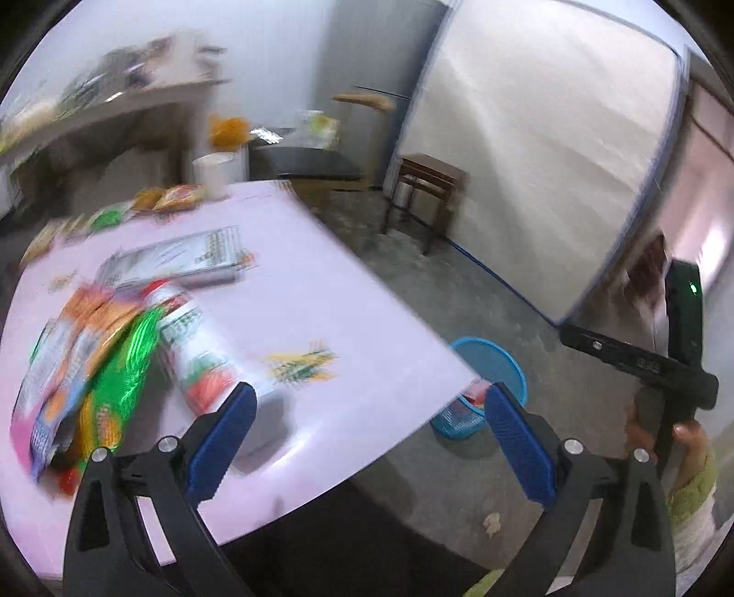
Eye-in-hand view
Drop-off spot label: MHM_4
**How far away does the flat printed packet at pixel (179, 259) sit from the point where this was shot? Use cm. Answer in JSON.**
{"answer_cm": 28.4}

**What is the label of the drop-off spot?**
The drop-off spot is labelled MHM_4.

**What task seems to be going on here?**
Picking up or sorting packaged items

**Need the closer of the paper cup at pixel (213, 172) and the bin at pixel (489, 363) to the camera. Answer in JSON.**
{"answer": "paper cup"}

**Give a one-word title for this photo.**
Tabletop

**Can you estimate how far the paper cup at pixel (213, 172) is from the bin at pixel (489, 363)? Use cm. Answer in JSON.**
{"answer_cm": 84.1}

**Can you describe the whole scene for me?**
A gripper with blue pads reaches over a pale pink-white table holding colourful packets, a printed cylindrical container and a white cup. Beyond it are a chair, a small wooden stool and a blue basket on a grey floor. At the right, a hand holds a black device, and much of the picture is blurry.

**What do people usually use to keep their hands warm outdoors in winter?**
Gloves or mittens

